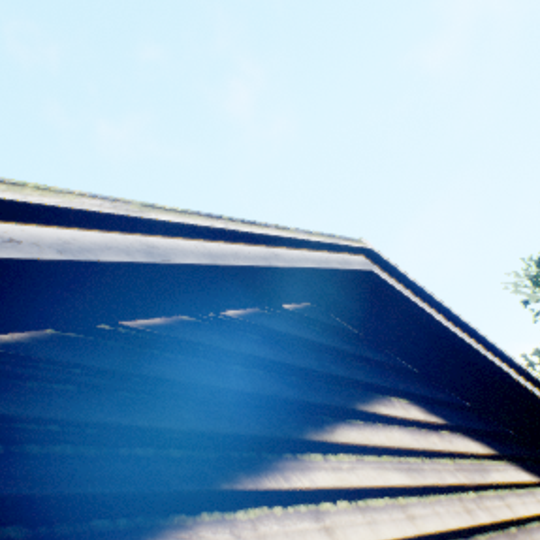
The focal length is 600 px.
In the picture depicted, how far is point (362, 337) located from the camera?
4.85m

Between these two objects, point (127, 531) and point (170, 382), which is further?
point (170, 382)

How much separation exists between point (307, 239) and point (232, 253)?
2.59 feet

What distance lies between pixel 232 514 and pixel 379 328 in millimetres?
2881

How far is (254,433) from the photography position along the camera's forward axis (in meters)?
2.75

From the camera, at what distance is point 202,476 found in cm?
228

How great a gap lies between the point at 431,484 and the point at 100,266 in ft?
9.23

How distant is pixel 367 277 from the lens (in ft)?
14.4

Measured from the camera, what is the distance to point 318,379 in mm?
3687

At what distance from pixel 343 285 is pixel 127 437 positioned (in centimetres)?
268

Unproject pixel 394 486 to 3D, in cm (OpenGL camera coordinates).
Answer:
(72, -126, -337)

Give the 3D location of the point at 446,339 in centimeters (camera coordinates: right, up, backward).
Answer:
(146, -60, -493)

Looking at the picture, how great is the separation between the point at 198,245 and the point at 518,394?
4.45 m

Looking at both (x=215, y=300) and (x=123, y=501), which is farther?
(x=215, y=300)

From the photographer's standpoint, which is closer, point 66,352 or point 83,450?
point 83,450

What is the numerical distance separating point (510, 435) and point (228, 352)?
4.13 m

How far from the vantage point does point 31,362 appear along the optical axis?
2088 millimetres

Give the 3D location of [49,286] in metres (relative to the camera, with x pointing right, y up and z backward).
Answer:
(-0.75, -0.07, -2.04)

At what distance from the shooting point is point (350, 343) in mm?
4558

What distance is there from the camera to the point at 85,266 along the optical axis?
1.83 m

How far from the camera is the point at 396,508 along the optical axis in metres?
3.19

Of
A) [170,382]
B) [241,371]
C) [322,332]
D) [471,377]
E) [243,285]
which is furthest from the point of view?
[471,377]

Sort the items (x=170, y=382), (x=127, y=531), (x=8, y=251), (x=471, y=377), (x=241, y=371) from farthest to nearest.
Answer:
(x=471, y=377) > (x=241, y=371) > (x=170, y=382) > (x=127, y=531) > (x=8, y=251)
